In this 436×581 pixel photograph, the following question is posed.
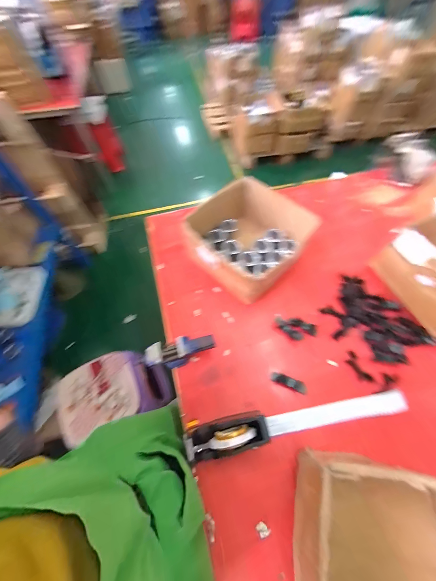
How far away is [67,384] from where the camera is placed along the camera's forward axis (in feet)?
2.926

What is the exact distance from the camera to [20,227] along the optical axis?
4.311 ft

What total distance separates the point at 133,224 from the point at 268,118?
1.518 metres

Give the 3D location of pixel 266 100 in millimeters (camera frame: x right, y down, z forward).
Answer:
(453, -1760, 2047)

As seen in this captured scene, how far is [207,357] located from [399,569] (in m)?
0.582

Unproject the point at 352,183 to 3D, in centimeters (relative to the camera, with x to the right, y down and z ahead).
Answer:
(62.5, -49.4, 100.9)

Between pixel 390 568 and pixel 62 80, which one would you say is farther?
pixel 62 80

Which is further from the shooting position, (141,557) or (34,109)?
(34,109)

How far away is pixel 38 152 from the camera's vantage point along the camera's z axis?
1.237m

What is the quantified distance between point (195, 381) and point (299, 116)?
228.0 centimetres

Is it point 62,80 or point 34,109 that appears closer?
point 34,109

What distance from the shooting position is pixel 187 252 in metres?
0.871

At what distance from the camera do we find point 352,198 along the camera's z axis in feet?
3.208

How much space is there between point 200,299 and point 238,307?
0.444ft

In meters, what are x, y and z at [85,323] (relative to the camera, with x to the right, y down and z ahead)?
(-0.953, 0.240, 1.597)

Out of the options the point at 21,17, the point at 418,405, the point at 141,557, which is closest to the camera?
the point at 141,557

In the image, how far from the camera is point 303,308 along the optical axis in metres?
0.722

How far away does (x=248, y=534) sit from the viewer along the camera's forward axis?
1.623ft

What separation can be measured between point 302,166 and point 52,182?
2322 mm

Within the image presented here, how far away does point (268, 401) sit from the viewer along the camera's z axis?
1.991ft

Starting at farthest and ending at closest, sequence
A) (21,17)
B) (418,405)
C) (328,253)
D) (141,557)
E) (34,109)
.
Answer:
(21,17)
(34,109)
(328,253)
(418,405)
(141,557)

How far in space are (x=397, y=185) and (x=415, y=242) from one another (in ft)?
1.872

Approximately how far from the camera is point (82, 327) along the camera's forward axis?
5.136 feet
